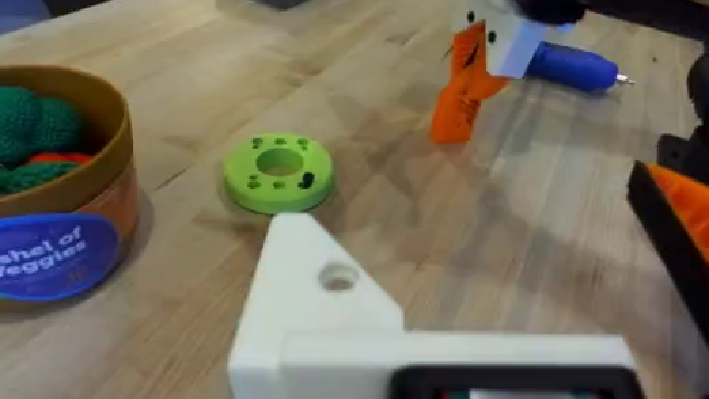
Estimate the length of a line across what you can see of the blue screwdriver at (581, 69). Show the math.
Physical size ≈ 4.7 cm
Edge pixels: (576, 88), (587, 51)
Apparent size = √((587 - 576)² + (88 - 51)²) = 39 px
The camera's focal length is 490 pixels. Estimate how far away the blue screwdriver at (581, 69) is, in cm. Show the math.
Distance = focal length × physical size / apparent size = 490 × 4.7 / 39 = 59.1 cm
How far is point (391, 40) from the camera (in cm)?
67.3
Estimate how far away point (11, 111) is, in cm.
29.4
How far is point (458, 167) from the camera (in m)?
0.466
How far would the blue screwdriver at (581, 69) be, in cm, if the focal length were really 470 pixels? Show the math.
Distance = focal length × physical size / apparent size = 470 × 4.7 / 39 = 56.6 cm
